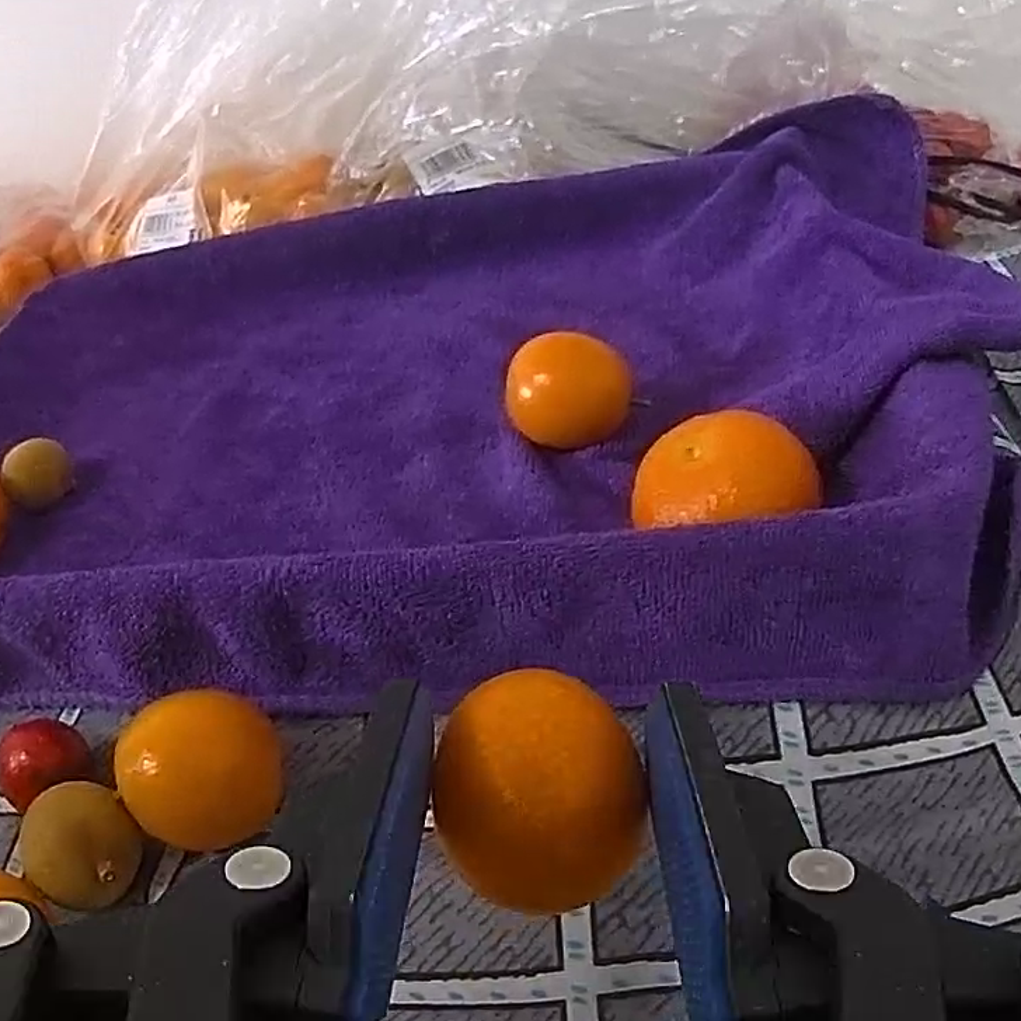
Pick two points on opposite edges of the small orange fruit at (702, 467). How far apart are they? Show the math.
Physical size ~ 3.7 cm
Opposite edges: (635, 475), (811, 456)
Size in the image = sqrt((811 - 635)**2 + (475 - 456)**2) = 177 px
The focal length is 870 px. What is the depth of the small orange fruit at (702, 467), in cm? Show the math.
Distance = focal length * physical size / size in the image = 870 * 3.7 / 177 = 18.2 cm
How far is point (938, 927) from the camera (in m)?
0.072
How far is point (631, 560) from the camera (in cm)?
15.6
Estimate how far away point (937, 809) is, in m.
0.136
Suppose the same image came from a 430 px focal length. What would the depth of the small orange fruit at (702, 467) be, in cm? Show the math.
Distance = focal length * physical size / size in the image = 430 * 3.7 / 177 = 9.0 cm
